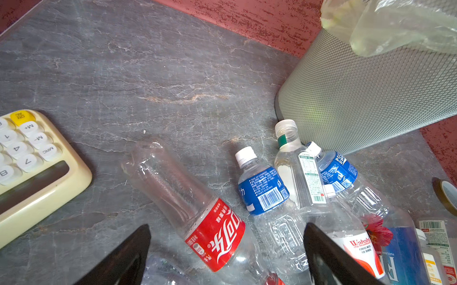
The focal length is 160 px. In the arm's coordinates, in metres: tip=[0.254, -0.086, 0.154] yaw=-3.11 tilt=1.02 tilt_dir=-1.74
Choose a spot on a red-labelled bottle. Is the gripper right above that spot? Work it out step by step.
Red-labelled bottle: pixel (215, 234)
Going straight down, the gripper lands at: (198, 237)
Offset right in the picture ≈ 0.017 m
Offset up in the picture ≈ 0.002 m
Picture right, in the arm's axes = (cos(yaw), sin(yaw)) = (cos(-3.11), sin(-3.11)) = (-1.000, -0.032)
Picture up, in the arm's axes = (-sin(yaw), cos(yaw)) = (0.032, -1.000)
Move = offset right × picture right + offset up × picture up = 0.017 × (-1.000, -0.032) + 0.002 × (0.032, -1.000) = (-0.017, -0.003) m
Goal = tip + move = (0.254, -0.086) + (-0.017, -0.003) = (0.237, -0.089) m
Length of the move = √((-0.017)² + (-0.003)²) = 0.017 m
Lined up (within 0.02 m)? 0.017 < 0.02, so yes
